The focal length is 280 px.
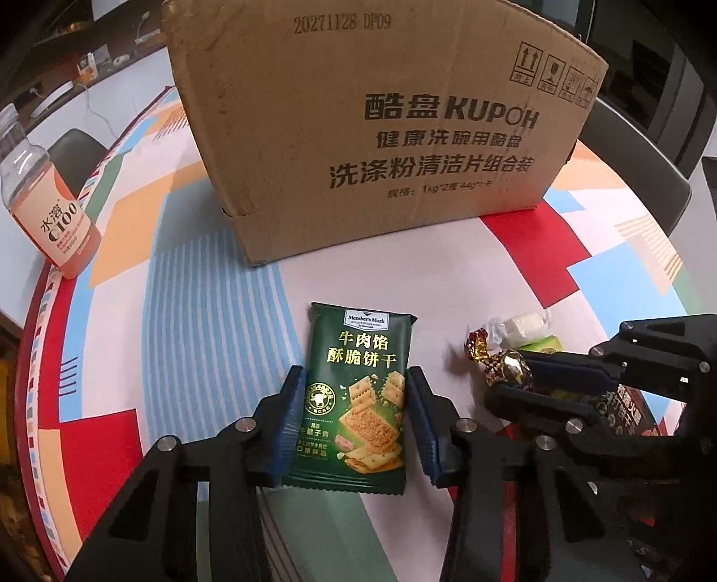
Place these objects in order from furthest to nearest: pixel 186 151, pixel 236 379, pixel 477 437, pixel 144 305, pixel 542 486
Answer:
pixel 186 151
pixel 144 305
pixel 236 379
pixel 477 437
pixel 542 486

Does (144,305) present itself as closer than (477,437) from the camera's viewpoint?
No

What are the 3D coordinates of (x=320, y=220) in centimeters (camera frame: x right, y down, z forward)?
(-1.9, -4.5, 14.0)

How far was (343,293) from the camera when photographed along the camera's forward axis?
149mm

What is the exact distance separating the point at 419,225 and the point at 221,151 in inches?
4.99

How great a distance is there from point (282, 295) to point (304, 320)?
0.021m

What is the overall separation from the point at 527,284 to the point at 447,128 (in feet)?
0.360

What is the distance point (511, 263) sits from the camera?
16.2cm

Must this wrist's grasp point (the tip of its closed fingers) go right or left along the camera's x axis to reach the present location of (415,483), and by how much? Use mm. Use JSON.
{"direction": "right", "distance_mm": 27}

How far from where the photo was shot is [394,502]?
9.8cm

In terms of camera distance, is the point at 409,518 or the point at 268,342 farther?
the point at 268,342

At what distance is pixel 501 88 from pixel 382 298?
12.8 centimetres

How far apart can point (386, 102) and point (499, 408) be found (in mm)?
139

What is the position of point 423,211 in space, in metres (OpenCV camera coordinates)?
(0.042, -0.057, 0.158)

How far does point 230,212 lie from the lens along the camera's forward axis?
0.375ft

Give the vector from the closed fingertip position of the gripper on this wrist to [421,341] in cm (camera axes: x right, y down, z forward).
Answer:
(3.4, -1.6, 0.6)

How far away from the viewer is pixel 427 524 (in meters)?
0.092

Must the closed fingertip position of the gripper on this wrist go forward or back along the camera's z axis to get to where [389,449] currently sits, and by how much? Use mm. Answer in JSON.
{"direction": "back", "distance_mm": 26}

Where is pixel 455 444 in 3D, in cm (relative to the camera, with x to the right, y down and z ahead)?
(3.1, 4.3, 7.3)

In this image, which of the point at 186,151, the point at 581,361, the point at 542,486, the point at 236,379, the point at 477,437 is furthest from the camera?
the point at 186,151

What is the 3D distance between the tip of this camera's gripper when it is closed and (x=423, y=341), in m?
0.039

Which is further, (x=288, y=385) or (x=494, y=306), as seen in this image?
(x=494, y=306)

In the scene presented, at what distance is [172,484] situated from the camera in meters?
0.048

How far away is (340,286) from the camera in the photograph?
152 mm

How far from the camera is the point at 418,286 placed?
0.500ft

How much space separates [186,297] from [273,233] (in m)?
0.071

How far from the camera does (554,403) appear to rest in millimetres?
82
